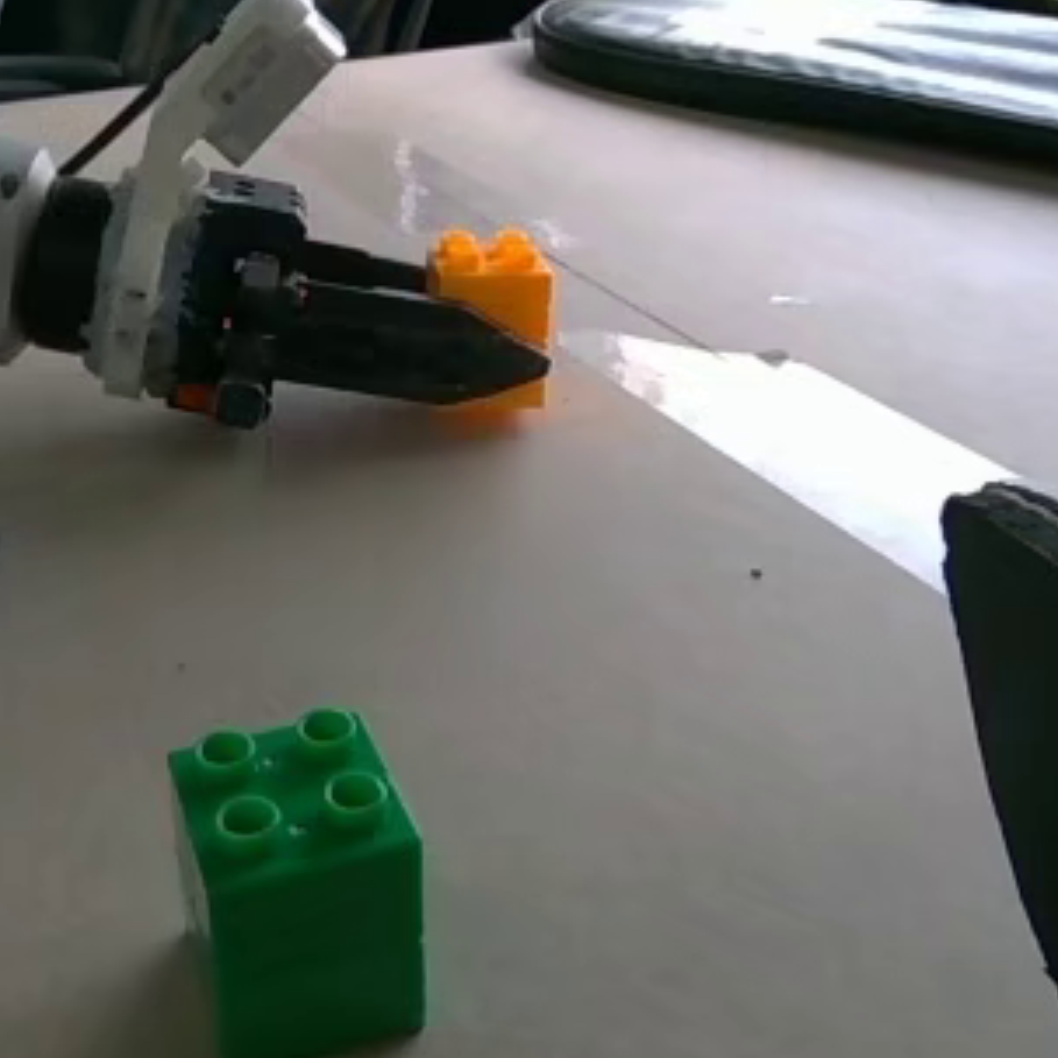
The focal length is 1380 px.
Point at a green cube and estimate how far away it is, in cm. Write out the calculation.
Location: (298, 881)
Endpoints: (274, 728), (342, 1053)
Size in pixels = √((342 - 274)² + (1053 - 728)²) = 332 px
Physical size ≈ 4.9 cm
Distance from the camera = focal length × physical size / size in pixels = 1380 × 4.9 / 332 = 20.4 cm
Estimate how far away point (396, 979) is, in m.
0.202
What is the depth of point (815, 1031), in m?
0.203
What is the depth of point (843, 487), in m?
0.342
